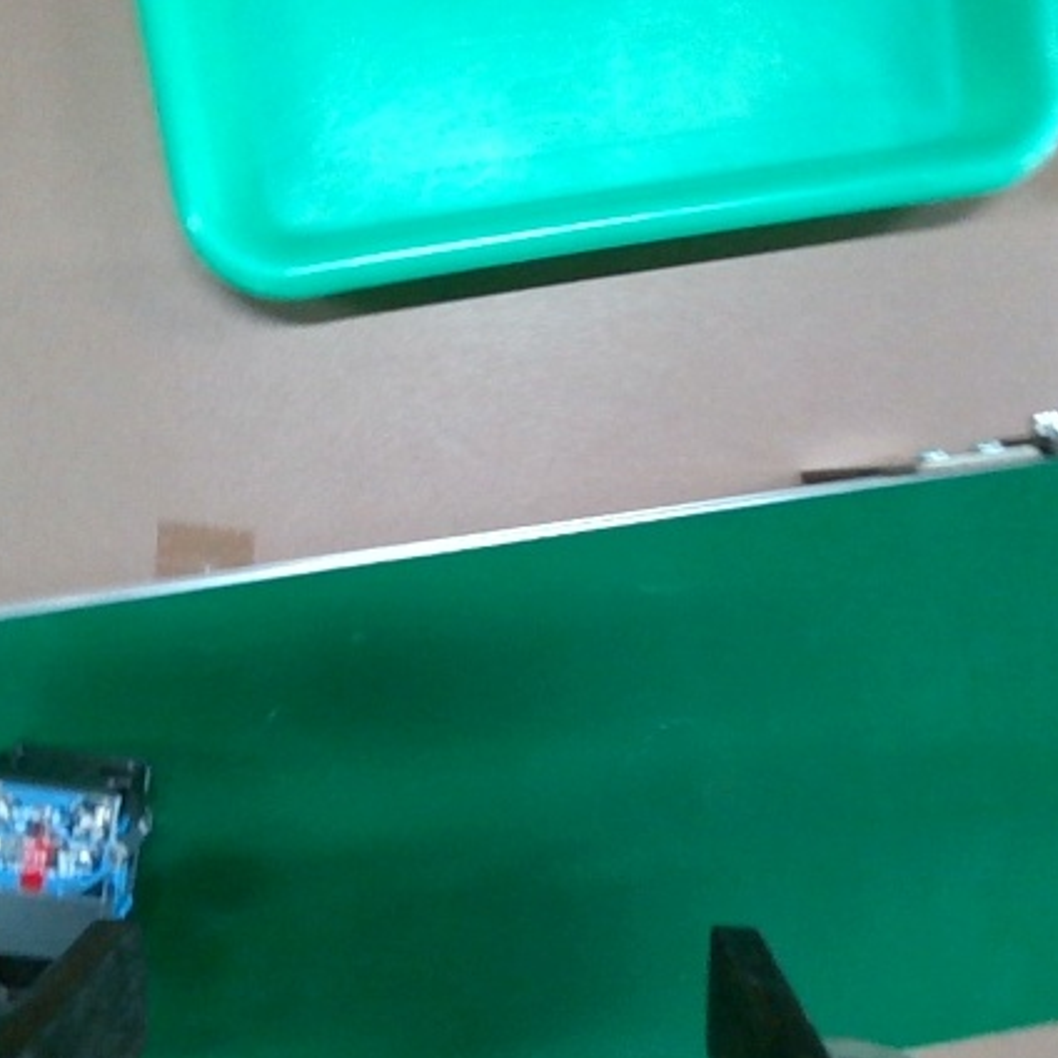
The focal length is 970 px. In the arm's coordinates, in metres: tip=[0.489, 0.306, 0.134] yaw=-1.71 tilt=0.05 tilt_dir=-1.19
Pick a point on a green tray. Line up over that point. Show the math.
Green tray: at (378, 140)
Going straight down, the gripper lands at: (437, 819)
Gap right in the picture ≈ -0.015 m
Gap up in the picture ≈ 0.184 m
Picture right, in the arm's axes = (cos(yaw), sin(yaw)) = (cos(-1.71), sin(-1.71)) = (-0.139, -0.990)
Picture up, in the arm's axes = (-sin(yaw), cos(yaw)) = (0.990, -0.139)
Move = gap right × picture right + gap up × picture up = -0.015 × (-0.139, -0.990) + 0.184 × (0.990, -0.139) = (0.184, -0.011) m
Target = tip + move = (0.489, 0.306) + (0.184, -0.011) = (0.673, 0.295) m
Distance to move = √(0.184² + (-0.011)²) = 0.184 m
Lined up before the move (within 0.02 m)? 0.184 ≥ 0.02, so no
